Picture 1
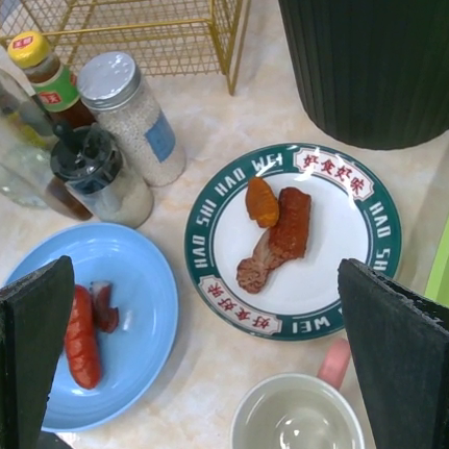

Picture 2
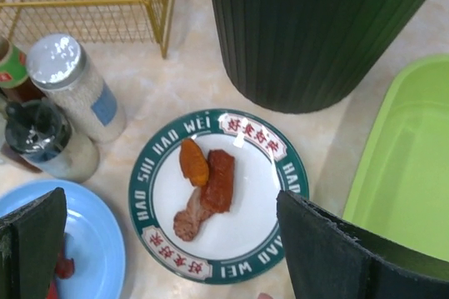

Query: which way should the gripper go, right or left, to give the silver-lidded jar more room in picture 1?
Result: Right.
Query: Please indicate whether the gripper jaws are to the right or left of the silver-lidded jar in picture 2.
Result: Right.
